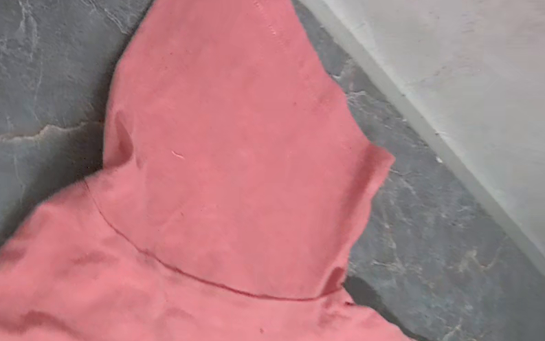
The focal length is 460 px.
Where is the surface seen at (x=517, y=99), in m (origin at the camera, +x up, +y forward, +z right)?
(0.048, 0.401, 0.171)

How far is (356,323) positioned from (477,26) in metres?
0.195

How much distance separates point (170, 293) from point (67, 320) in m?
0.055

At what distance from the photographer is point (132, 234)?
20.1cm

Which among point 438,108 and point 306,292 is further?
point 438,108

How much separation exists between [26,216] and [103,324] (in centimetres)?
5.9

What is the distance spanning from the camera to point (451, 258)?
1.495 feet

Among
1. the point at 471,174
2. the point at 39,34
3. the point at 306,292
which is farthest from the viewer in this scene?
the point at 471,174

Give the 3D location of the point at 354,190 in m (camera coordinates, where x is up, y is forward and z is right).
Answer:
(-0.013, 0.329, 0.049)

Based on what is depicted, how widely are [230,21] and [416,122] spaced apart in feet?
0.701

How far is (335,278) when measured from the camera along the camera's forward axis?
1.047ft

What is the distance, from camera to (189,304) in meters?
0.233

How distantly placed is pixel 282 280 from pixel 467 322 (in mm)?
270

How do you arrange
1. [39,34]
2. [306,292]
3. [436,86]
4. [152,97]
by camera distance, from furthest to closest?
[436,86] > [306,292] > [152,97] > [39,34]

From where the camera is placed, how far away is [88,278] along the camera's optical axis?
0.612 ft

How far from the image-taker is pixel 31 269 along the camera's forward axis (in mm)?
166

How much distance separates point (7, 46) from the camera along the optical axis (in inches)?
6.43

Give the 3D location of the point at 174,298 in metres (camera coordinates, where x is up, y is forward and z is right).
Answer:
(-0.060, 0.225, -0.050)

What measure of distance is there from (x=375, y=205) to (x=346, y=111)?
76 mm

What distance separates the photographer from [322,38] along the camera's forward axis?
314 mm

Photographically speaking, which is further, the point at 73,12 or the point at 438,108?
the point at 438,108

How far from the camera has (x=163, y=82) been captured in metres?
0.220

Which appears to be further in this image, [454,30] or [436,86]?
[436,86]
